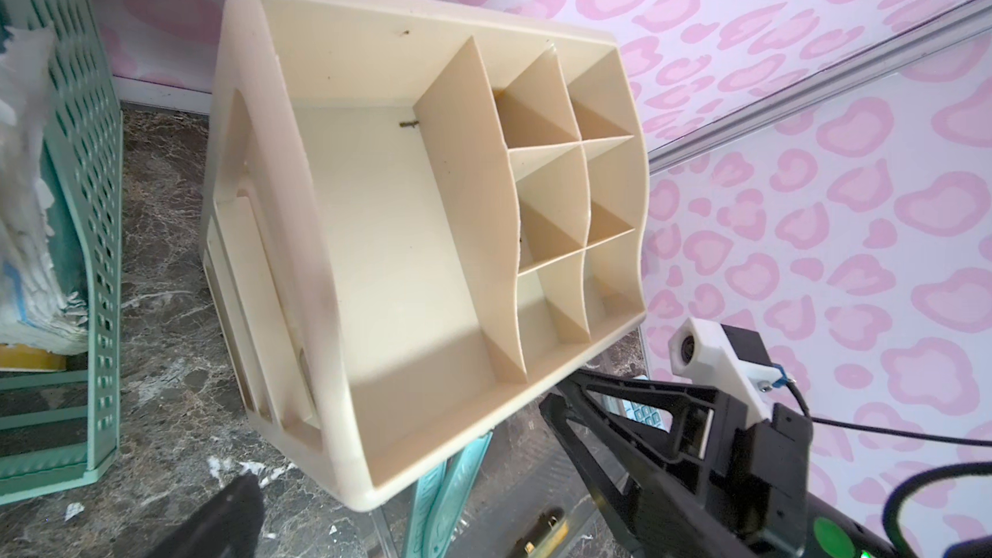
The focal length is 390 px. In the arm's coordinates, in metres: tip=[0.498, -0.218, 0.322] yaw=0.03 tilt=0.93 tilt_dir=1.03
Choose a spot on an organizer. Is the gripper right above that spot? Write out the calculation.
Organizer: at (425, 217)
Going straight down, the gripper lands at: (369, 468)
Gap right in the image ~ 0.033 m
Gap up in the image ~ 0.101 m
Image right, in the arm's axes = (cos(yaw), sin(yaw)) = (cos(0.03), sin(0.03)) = (1.000, 0.030)
Image up, in the arm's axes = (-sin(yaw), cos(yaw)) = (-0.030, 1.000)
Move = gap right * image right + gap up * image up = 0.033 * (1.000, 0.030) + 0.101 * (-0.030, 1.000) = (0.030, 0.102) m
Goal = tip + move = (0.498, -0.218) + (0.030, 0.102) = (0.528, -0.116) m
Length of the move = sqrt(0.030**2 + 0.102**2) = 0.106 m
Lined up (within 0.02 m)? 0.106 >= 0.02, so no
